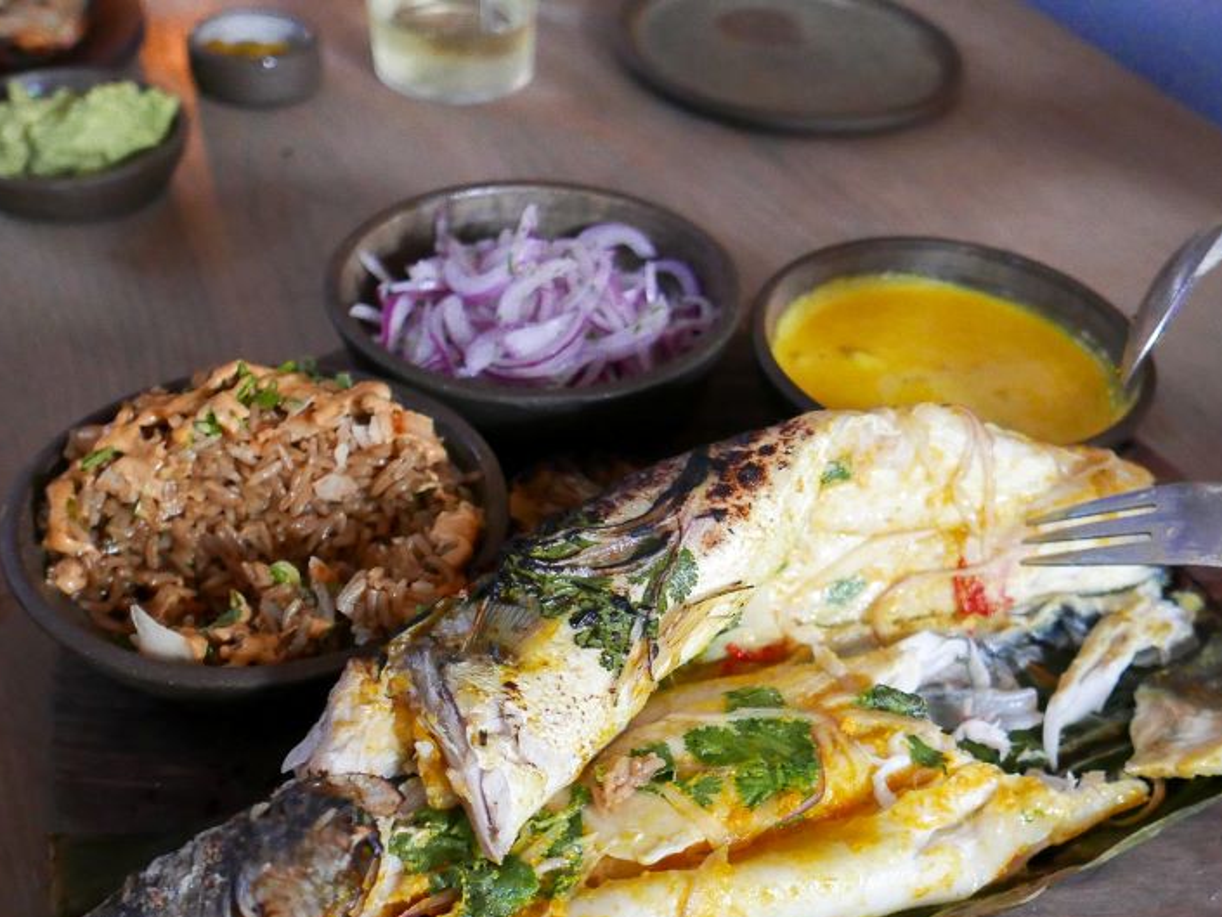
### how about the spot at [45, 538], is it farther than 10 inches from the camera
Yes

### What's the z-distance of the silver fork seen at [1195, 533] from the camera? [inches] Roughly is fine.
19

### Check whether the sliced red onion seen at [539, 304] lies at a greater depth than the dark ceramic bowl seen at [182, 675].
Yes

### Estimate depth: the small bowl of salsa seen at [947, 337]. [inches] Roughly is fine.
23

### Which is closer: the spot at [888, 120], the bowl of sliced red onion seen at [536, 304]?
bowl of sliced red onion seen at [536, 304]

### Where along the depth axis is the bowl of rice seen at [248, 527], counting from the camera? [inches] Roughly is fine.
18

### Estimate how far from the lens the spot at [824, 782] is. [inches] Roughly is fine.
17

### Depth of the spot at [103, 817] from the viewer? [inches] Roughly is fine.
17

